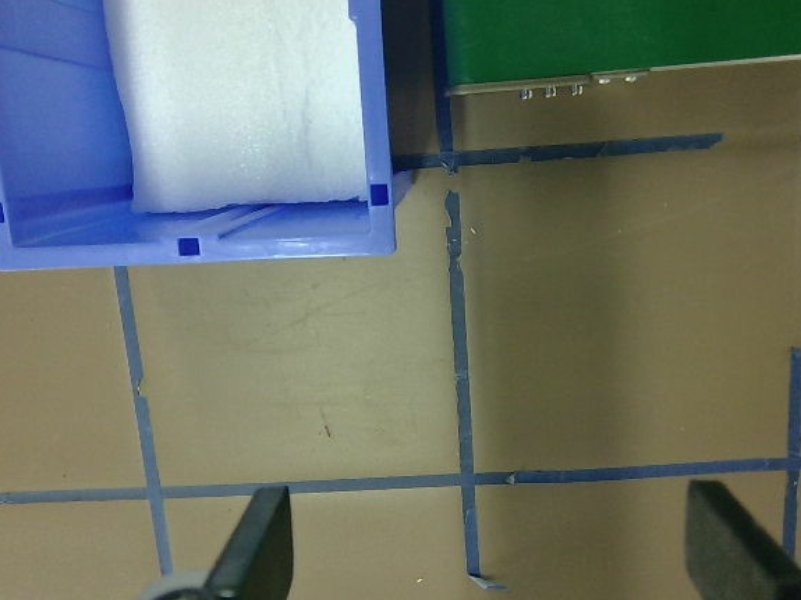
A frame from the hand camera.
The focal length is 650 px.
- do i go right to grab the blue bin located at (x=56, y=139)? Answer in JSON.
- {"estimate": false}
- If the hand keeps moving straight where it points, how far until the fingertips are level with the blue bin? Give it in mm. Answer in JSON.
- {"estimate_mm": 205}
